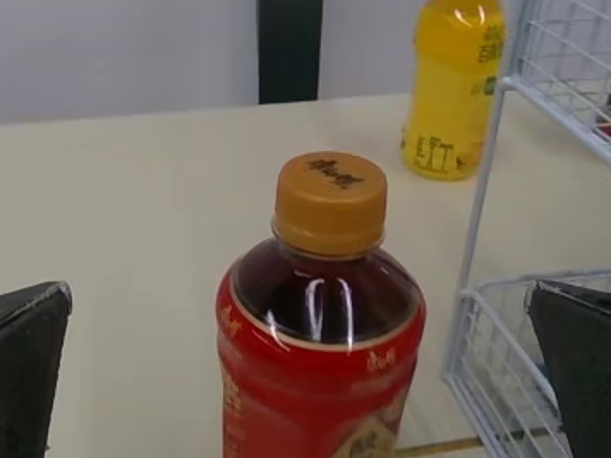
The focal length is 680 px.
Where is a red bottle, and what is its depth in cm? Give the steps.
Location: (320, 395)
Opposite edges: (220, 367), (414, 367)
Size in the image = 414 - 220 = 194 px
True size ≈ 5.5 cm
Depth = focal length × true size / size in the image = 680 × 5.5 / 194 = 19.3 cm
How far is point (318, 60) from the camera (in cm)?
73.9
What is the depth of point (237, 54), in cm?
72.8
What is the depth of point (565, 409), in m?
0.09
